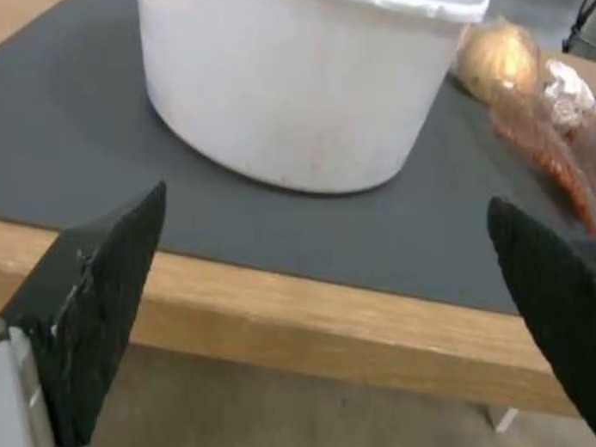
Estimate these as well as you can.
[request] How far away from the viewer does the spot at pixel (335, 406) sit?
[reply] 109.5cm
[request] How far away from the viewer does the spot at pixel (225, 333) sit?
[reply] 17.8cm
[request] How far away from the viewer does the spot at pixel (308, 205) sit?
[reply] 22.7cm
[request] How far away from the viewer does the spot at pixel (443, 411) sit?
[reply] 117.1cm
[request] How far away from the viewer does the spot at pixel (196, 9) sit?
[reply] 18.9cm
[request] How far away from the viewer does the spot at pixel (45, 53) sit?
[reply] 27.3cm
